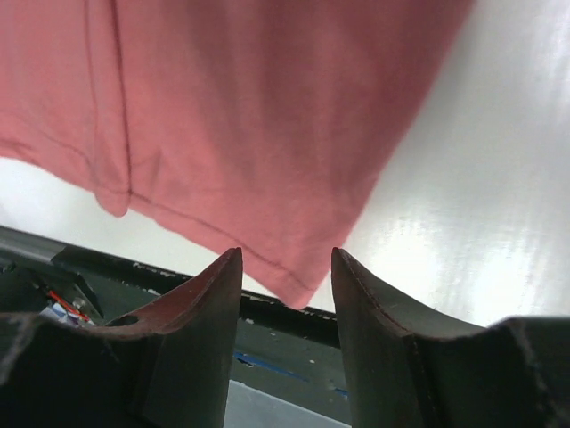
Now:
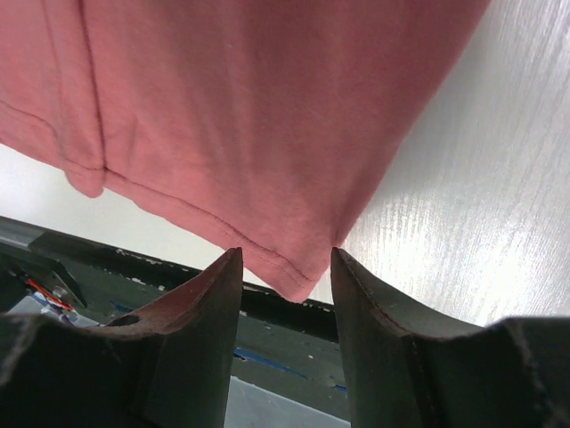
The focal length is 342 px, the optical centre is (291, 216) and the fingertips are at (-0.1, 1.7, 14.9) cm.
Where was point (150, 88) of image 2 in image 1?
[176, 128]
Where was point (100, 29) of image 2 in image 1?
[134, 81]
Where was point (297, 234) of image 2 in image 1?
[298, 249]
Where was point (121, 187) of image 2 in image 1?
[144, 208]
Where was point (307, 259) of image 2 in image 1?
[306, 270]
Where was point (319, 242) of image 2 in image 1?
[316, 256]
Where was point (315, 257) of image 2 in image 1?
[313, 269]
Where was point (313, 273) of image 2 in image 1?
[311, 283]
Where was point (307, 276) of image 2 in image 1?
[307, 286]
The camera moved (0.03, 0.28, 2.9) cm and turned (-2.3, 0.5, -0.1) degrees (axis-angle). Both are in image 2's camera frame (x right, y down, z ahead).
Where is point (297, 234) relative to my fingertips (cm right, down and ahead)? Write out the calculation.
In image 1: (298, 249)
Lens distortion: small
With the camera's turn undone = (298, 249) rotated by (2.3, -0.5, 0.1) degrees = (295, 235)
Shift in x = 295 - 297 = -2 px, too small to triangulate
Depth ≈ 15.9 cm
Right of the camera = (x - centre x) × depth / focal length = (297 - 291) × 15.9 / 342 = 0.3 cm
Down from the camera = (y - centre y) × depth / focal length = (234 - 216) × 15.9 / 342 = 0.8 cm
From the fingertips = (right, down, depth) - fingertips = (0.3, 0.8, 15.9) - (-0.1, 1.7, 14.9) = (0.4, -0.9, 1.0) cm
If I closed now, would that point be between the fingertips? maybe
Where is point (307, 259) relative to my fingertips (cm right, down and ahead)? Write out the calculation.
In image 1: (306, 270)
Lens distortion: small
With the camera's turn undone = (306, 270) rotated by (2.3, -0.5, 0.1) degrees = (303, 256)
Shift in x = 303 - 307 = -4 px, too small to triangulate
Depth ≈ 16.7 cm
Right of the camera = (x - centre x) × depth / focal length = (307 - 291) × 16.7 / 342 = 0.8 cm
Down from the camera = (y - centre y) × depth / focal length = (259 - 216) × 16.7 / 342 = 2.1 cm
From the fingertips = (right, down, depth) - fingertips = (0.8, 2.1, 16.7) - (-0.1, 1.7, 14.9) = (0.9, 0.4, 1.8) cm
If I closed now, would that point be between the fingertips? maybe
